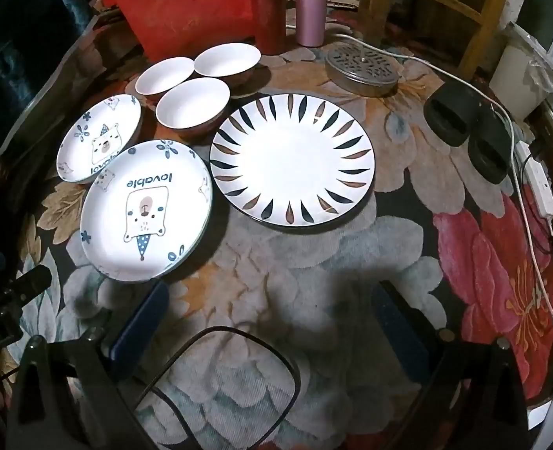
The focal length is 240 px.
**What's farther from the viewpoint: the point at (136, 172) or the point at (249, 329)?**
the point at (136, 172)

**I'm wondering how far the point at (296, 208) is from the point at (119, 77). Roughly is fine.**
~21 inches

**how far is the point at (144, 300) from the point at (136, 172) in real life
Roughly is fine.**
~10 inches

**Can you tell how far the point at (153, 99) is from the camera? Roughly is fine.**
~12 inches

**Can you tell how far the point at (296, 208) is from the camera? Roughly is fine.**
~11 inches

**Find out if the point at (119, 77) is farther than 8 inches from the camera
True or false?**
true

